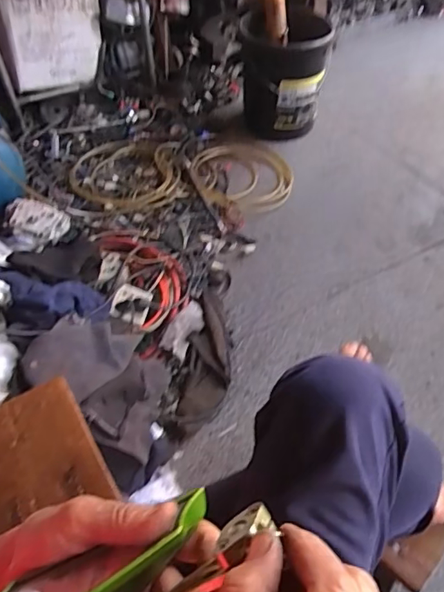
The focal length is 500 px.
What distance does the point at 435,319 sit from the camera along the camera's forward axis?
125.1cm

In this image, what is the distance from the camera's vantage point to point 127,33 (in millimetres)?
1663

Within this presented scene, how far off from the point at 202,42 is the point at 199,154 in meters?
0.539

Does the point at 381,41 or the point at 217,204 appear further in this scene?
the point at 381,41

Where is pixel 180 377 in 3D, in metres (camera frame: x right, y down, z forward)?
(-0.095, 0.185, 1.141)

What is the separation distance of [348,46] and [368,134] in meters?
0.666

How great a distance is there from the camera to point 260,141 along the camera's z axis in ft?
5.720

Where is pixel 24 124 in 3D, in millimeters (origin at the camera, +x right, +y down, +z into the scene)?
(-658, -573, 1681)

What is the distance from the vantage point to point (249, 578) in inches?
7.98

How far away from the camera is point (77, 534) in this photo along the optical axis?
26.7cm

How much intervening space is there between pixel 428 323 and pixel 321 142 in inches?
31.42

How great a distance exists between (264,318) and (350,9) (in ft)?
5.572

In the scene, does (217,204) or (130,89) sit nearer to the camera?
(217,204)

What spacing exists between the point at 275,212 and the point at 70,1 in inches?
35.93

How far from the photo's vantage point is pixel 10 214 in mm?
1331

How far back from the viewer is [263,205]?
5.004 feet

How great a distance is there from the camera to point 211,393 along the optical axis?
1121mm

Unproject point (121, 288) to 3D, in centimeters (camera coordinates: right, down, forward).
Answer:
(-23.4, -1.8, 117.0)

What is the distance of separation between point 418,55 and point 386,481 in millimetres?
2192

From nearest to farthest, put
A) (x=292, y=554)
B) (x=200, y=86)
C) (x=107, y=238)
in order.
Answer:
(x=292, y=554) → (x=107, y=238) → (x=200, y=86)

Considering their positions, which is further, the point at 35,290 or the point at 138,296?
the point at 138,296

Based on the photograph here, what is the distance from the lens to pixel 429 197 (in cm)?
152.6

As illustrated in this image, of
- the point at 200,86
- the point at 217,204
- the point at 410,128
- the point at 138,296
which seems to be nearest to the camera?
the point at 138,296
